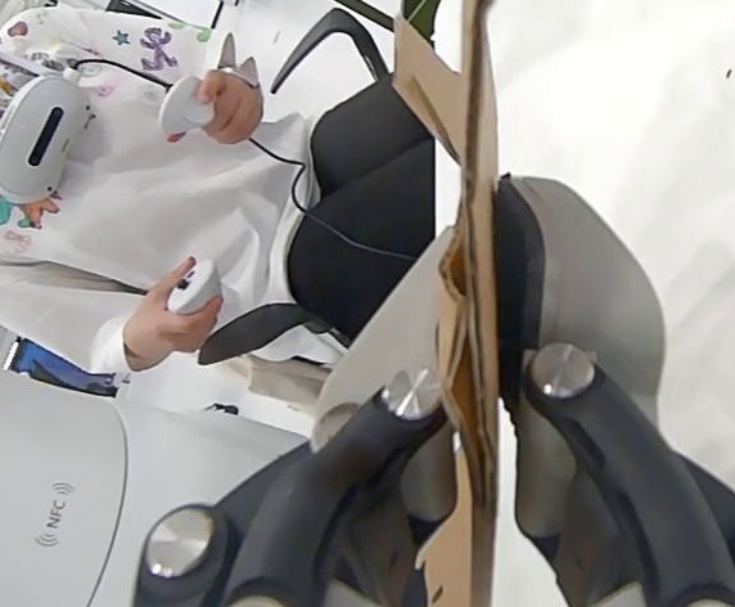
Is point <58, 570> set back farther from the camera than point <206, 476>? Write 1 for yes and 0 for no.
0
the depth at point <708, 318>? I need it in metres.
0.245
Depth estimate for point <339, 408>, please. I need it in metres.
0.096
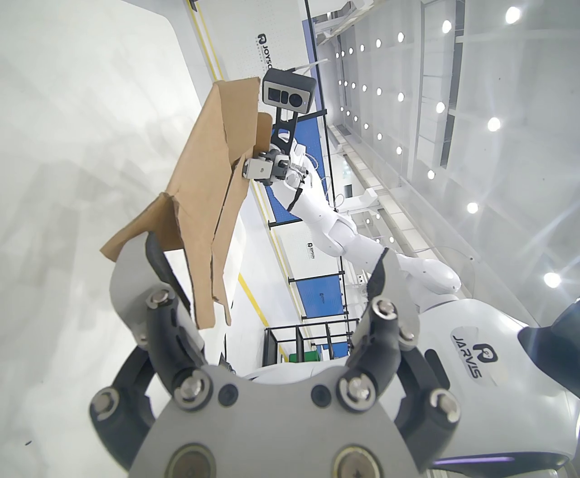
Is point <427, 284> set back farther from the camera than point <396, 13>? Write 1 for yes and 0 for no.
0
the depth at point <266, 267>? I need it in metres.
3.105
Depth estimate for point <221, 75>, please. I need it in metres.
2.445
